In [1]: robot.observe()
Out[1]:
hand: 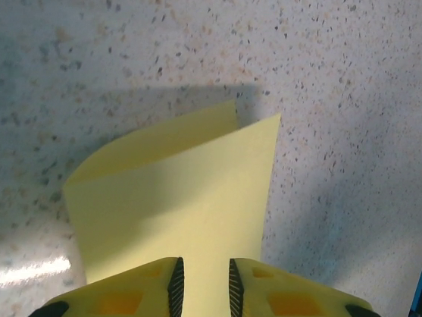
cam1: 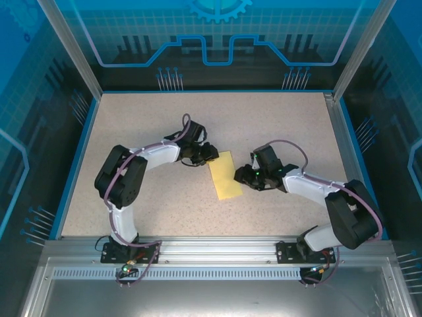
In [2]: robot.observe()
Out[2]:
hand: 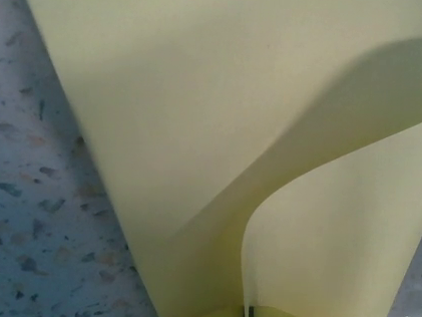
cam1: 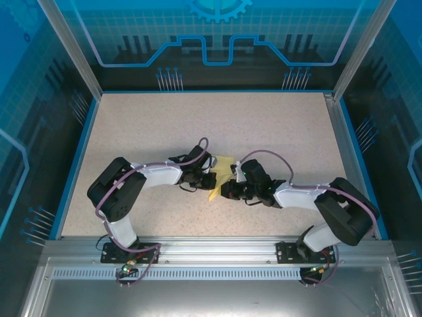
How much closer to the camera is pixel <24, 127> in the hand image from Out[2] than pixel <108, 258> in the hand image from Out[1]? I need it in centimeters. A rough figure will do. 4 centimetres.
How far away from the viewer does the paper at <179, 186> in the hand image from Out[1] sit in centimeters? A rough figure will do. 13 centimetres.
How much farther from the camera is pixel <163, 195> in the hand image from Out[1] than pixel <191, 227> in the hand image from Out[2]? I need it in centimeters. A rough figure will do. 4 centimetres.
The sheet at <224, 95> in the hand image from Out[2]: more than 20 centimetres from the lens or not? Nope.
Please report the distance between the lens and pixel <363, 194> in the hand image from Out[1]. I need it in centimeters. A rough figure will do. 27 centimetres.
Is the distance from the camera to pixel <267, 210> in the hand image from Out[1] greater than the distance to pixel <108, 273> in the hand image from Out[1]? Yep.
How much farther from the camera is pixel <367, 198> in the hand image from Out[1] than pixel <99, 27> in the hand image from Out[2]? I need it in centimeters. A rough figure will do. 20 centimetres.
